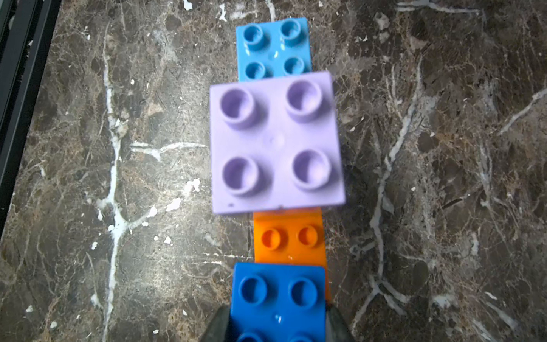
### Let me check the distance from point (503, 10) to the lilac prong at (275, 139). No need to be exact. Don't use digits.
Eleven inches

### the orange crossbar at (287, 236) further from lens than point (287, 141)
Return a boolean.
True

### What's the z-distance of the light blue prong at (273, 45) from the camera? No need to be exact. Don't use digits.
Four inches

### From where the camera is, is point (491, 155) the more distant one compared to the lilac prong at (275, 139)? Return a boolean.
True

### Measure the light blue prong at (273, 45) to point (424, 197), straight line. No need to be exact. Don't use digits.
Seven inches

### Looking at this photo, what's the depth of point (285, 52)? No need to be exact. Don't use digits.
Four inches

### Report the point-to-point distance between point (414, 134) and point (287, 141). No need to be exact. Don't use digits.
Eight inches

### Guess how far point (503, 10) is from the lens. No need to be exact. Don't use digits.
Nine inches

